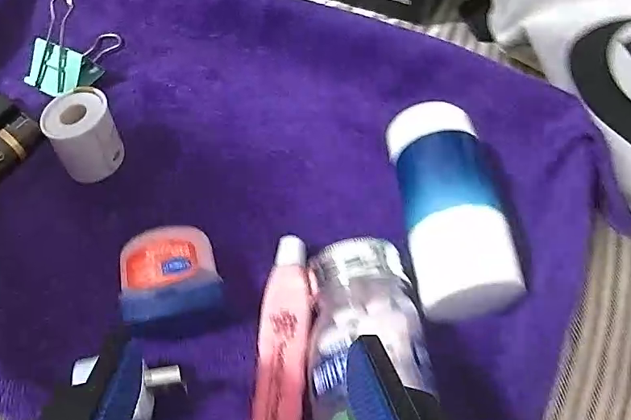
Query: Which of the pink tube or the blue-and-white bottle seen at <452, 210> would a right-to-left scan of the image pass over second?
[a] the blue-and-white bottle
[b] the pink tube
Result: b
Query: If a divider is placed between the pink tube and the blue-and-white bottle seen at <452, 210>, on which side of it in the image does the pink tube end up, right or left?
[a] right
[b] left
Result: b
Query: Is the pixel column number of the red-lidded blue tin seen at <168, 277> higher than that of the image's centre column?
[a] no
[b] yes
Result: a
